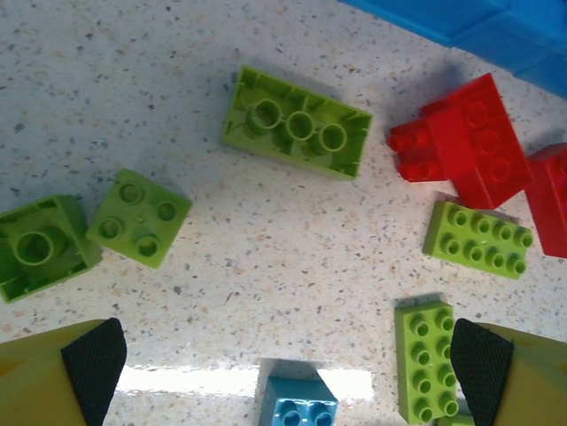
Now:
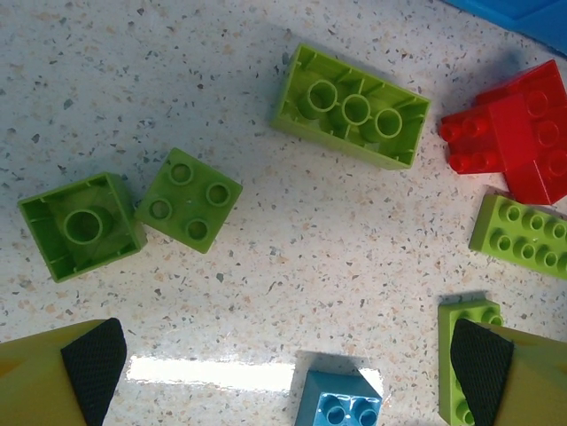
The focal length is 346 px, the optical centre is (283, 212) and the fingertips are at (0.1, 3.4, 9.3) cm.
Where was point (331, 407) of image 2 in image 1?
[287, 412]
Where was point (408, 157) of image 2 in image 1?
[353, 169]
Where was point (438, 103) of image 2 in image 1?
[386, 114]
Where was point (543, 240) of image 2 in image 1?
[492, 243]
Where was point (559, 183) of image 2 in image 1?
[502, 188]
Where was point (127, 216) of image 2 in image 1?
[77, 236]
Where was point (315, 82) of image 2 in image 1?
[260, 101]
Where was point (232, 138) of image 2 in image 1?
[184, 156]
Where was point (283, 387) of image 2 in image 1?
[243, 394]
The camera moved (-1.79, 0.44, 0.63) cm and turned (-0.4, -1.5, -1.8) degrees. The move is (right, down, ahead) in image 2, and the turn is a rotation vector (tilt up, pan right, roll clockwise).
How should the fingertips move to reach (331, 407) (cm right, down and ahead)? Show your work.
Same point in image 1: (287, 412)
Lens distortion: small
Without the rotation = (287, 412) rotated by (0.4, 1.5, 1.8) degrees = (290, 409)
Disparity in x = 290 - 331 = -41 px
Pixels from centre = 290 - 283 = 7 px
Depth = (focal length · move right - pixels from centre · move ahead) / disparity = (346 · (-1.79) - 7 · 0.63) / (-41) = (-619.34 - 4.41) / (-41) = -623.75 / (-41) = 15.2 cm
Right of the camera ≈ 2.2 cm
Down from the camera ≈ 8.7 cm
From the fingertips = (right, down, depth) - fingertips = (2.2, 8.7, 15.2) - (0.1, 3.4, 9.3) = (2.1, 5.3, 5.9) cm
Would closing now pinch that exact spot? no
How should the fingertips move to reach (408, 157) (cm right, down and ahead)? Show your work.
Same point in image 1: (353, 169)
Lens distortion: small
Without the rotation = (353, 169) rotated by (0.4, 1.5, 1.8) degrees = (364, 169)
Disparity in x = 364 - 408 = -44 px
Pixels from centre = 364 - 283 = 81 px
Depth = (focal length · move right - pixels from centre · move ahead) / disparity = (346 · (-1.79) - 81 · 0.63) / (-44) = (-619.34 - 51.03) / (-44) = -670.37 / (-44) = 15.2 cm
Right of the camera = (x - centre x) · depth / focal length = (408 - 283) · 15.2 / 346 = 5.5 cm
Down from the camera = (y - centre y) · depth / focal length = (157 - 212) · 15.2 / 346 = -2.4 cm
From the fingertips = (right, down, depth) - fingertips = (5.5, -2.4, 15.2) - (0.1, 3.4, 9.3) = (5.4, -5.8, 5.9) cm
Would closing now pinch that exact spot? no
